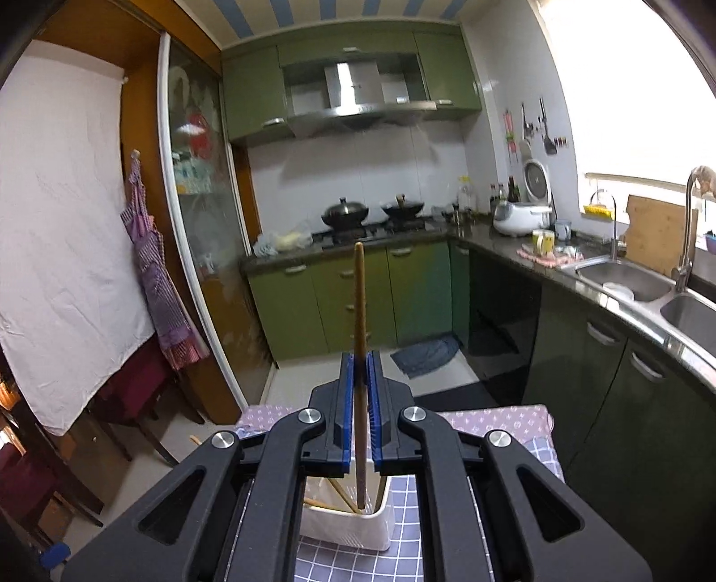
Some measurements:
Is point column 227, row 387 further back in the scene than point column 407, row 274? No
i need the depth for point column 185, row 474 Its depth is about 0.05 metres.
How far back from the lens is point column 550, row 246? 0.86 metres, roughly.
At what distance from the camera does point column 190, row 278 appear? 1.03 metres or so.
